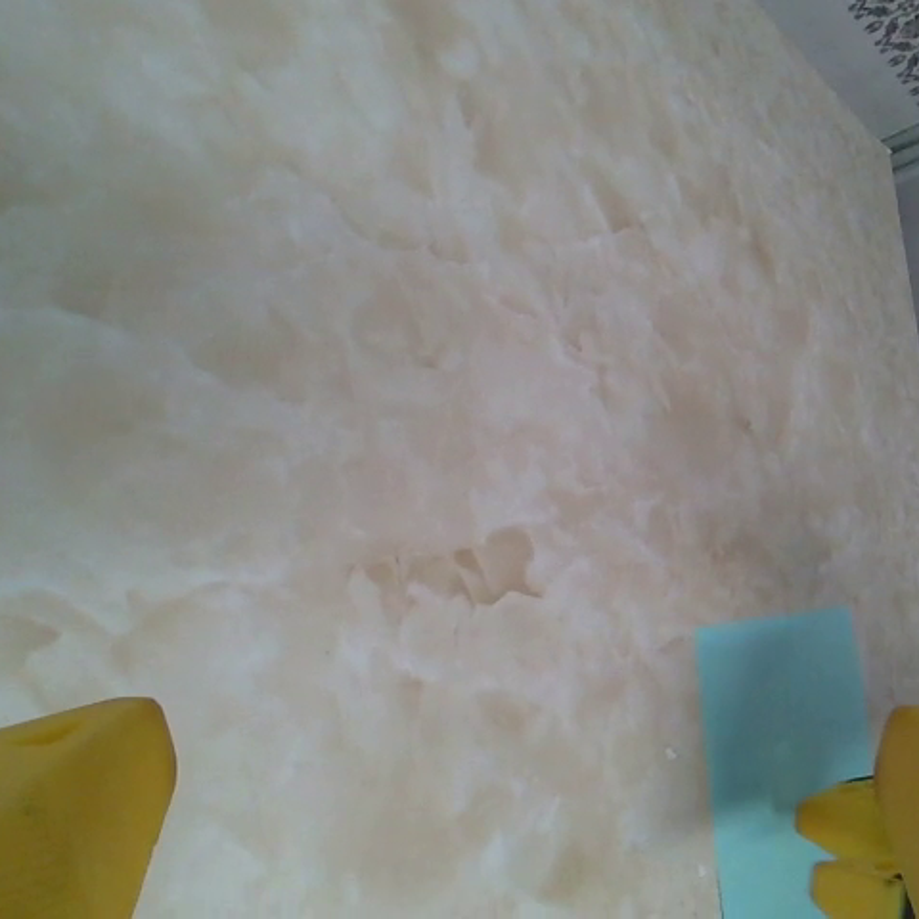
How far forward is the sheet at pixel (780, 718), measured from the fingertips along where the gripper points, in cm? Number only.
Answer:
23.5
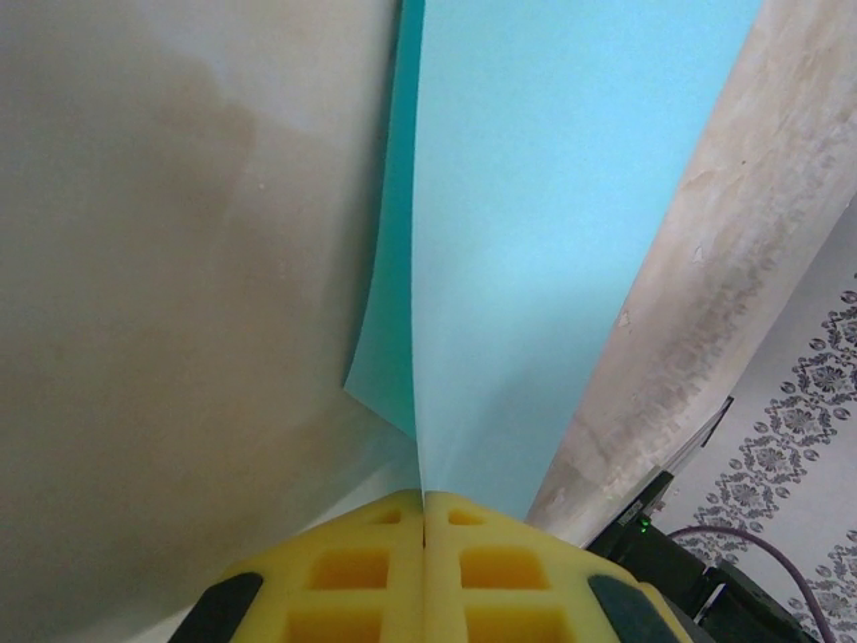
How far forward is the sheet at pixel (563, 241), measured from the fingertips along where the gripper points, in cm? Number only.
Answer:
3.5
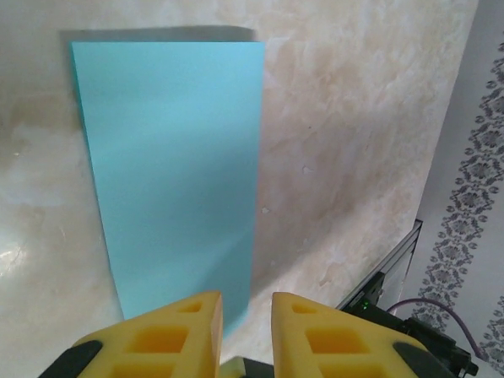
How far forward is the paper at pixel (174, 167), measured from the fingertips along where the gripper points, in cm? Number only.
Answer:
8.1
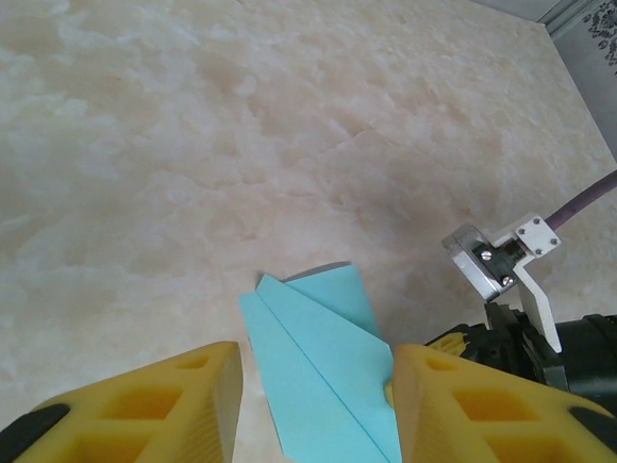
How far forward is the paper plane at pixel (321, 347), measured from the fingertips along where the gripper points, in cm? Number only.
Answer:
14.8
